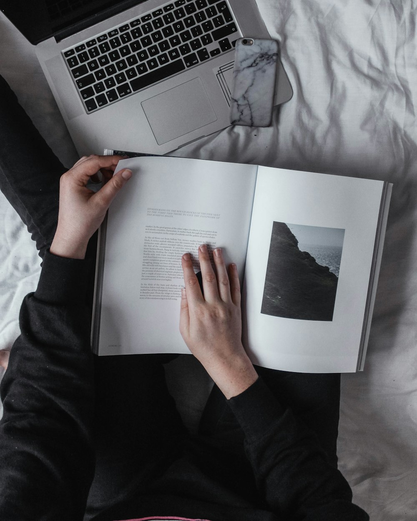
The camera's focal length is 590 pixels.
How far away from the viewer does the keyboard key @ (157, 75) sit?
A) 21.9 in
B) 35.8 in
B
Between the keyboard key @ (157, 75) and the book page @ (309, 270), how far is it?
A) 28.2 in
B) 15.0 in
B
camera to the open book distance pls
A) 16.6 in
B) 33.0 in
B
